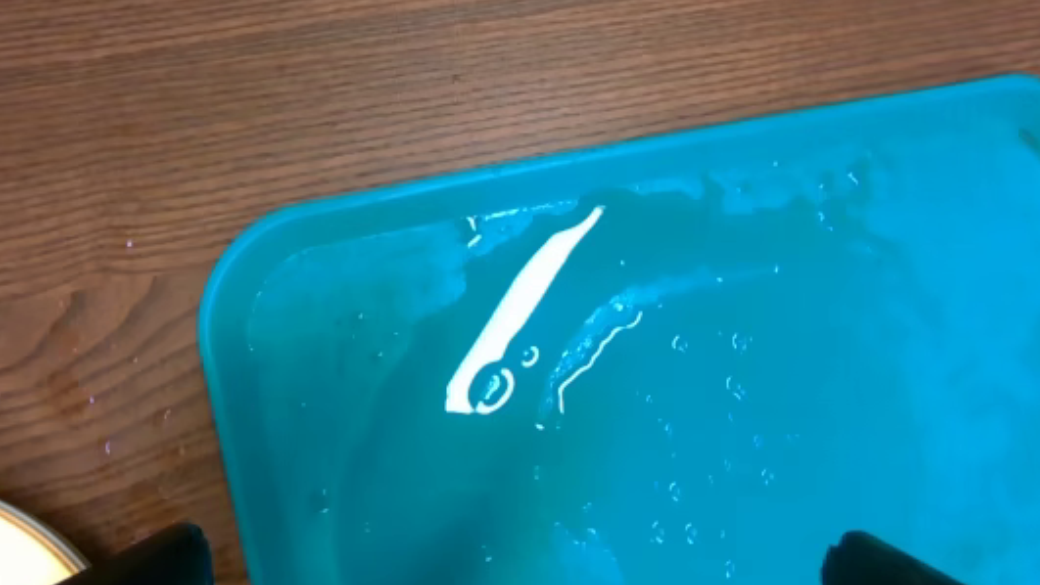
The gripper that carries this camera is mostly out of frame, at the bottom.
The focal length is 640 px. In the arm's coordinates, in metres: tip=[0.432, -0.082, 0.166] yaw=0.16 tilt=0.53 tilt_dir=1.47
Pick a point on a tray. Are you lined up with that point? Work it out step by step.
Tray: at (602, 368)
Where the gripper would land: (455, 439)
Error right in the image ≈ 0.061 m
Error up in the image ≈ 0.030 m
Image right, in the arm's axes = (cos(yaw), sin(yaw)) = (cos(0.16), sin(0.16)) = (0.987, 0.159)
Image up, in the arm's axes = (-sin(yaw), cos(yaw)) = (-0.159, 0.987)
Move = error right * image right + error up * image up = 0.061 * (0.987, 0.159) + 0.030 * (-0.159, 0.987) = (0.055, 0.039) m
Target = tip + move = (0.432, -0.082) + (0.055, 0.039) = (0.487, -0.043) m
Distance to move = sqrt(0.055^2 + 0.039^2) = 0.067 m
Lined up (within 0.02 m)? 0.067 >= 0.02, so no
